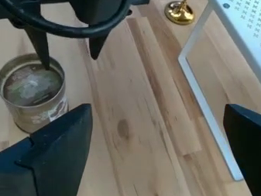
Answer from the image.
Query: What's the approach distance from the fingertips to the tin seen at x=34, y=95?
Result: About 17.9 cm
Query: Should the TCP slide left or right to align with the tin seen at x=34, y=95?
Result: Left
